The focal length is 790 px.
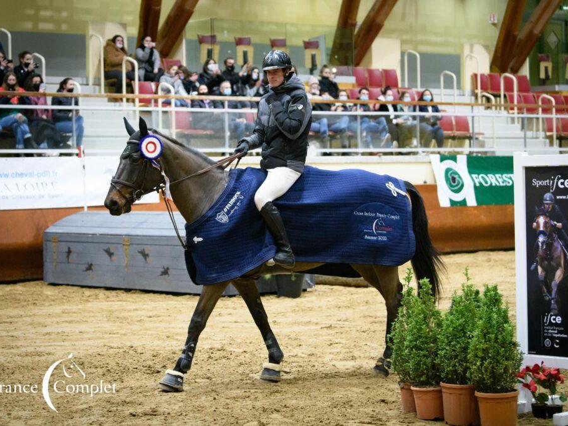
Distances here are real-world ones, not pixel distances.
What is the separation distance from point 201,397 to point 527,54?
64.1 ft

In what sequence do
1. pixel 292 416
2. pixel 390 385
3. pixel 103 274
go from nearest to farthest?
1. pixel 292 416
2. pixel 390 385
3. pixel 103 274

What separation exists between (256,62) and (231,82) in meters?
2.65

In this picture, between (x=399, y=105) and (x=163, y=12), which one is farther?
(x=163, y=12)

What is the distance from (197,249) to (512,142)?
37.2 feet

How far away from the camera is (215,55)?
17117 mm

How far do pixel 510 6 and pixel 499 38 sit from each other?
1.02m

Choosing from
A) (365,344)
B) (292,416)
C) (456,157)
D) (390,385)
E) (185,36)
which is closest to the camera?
(292,416)

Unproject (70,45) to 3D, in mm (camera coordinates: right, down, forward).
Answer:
(-4758, -3719, 17665)

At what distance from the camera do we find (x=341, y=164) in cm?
1349

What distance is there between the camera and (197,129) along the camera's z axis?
1232 centimetres

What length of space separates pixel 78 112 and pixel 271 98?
6.37m

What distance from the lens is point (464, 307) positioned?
4.73m

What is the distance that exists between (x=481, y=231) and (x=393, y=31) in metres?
8.56

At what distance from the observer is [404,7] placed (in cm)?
2217

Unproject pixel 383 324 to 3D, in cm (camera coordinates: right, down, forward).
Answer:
(105, 117, 830)

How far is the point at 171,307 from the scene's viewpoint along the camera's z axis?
9654 millimetres

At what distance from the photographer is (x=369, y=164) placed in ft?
45.7

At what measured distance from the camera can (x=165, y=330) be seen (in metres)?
8.14

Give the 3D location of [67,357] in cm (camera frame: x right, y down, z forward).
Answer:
(-185, 123, 677)

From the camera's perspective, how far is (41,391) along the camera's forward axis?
18.4 ft

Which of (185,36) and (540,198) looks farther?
(185,36)

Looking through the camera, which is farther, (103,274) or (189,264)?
(103,274)
